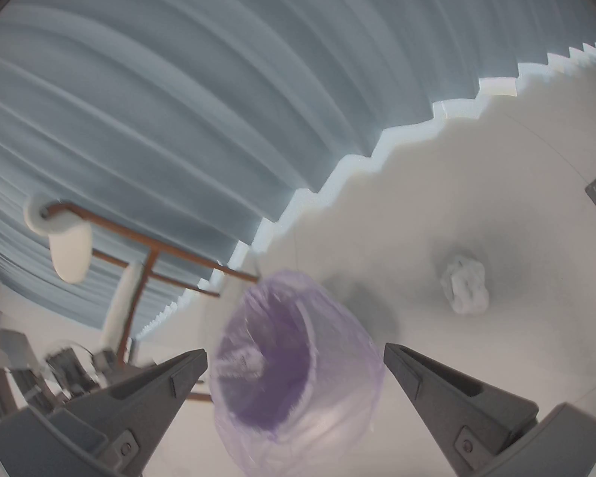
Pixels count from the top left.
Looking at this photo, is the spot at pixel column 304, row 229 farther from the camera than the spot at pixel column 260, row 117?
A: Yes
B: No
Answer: A: Yes
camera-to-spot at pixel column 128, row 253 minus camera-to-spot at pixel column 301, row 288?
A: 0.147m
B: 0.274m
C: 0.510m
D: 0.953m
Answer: C: 0.510m
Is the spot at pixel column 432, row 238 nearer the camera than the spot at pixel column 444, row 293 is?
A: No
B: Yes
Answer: A: No
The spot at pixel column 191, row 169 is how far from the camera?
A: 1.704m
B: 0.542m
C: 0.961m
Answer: B: 0.542m
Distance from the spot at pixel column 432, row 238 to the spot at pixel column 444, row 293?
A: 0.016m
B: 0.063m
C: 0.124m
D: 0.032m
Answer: C: 0.124m
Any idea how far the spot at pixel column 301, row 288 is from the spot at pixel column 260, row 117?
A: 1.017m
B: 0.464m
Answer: B: 0.464m
